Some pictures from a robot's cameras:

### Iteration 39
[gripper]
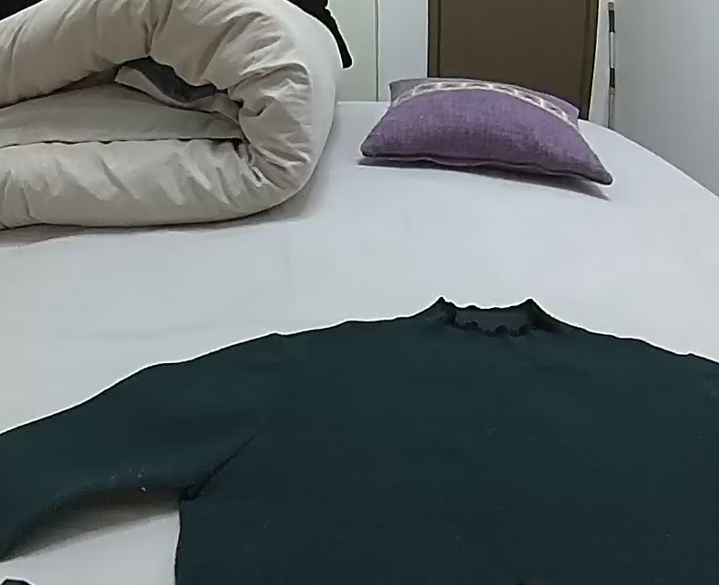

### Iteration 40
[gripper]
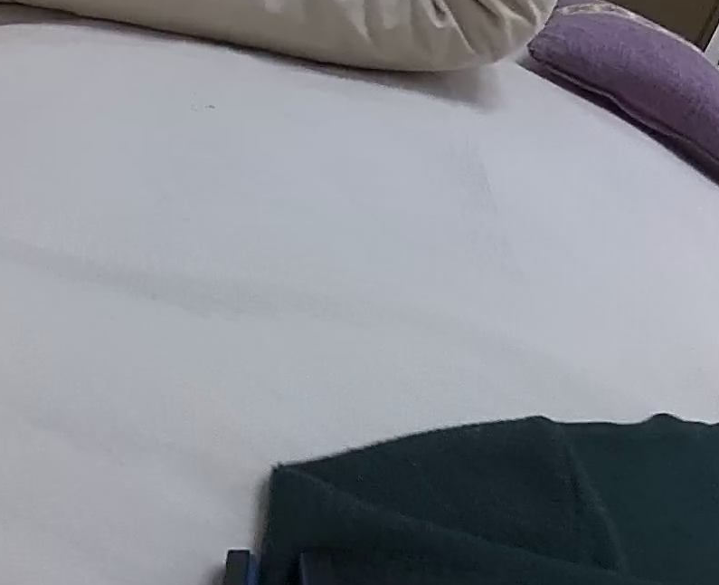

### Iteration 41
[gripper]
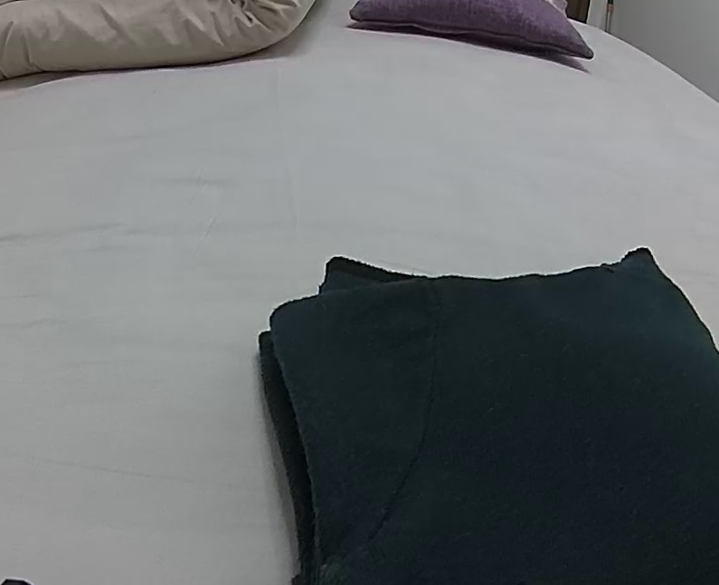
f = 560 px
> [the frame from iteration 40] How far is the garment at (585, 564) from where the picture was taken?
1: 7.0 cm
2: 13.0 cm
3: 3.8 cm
2
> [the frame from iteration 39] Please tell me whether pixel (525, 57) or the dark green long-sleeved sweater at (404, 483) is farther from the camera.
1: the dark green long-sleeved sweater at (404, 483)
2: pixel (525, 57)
2
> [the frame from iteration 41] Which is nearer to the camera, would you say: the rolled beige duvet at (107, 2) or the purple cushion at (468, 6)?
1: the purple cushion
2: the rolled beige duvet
2
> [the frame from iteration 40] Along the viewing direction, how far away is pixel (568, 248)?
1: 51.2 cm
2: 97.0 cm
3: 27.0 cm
3
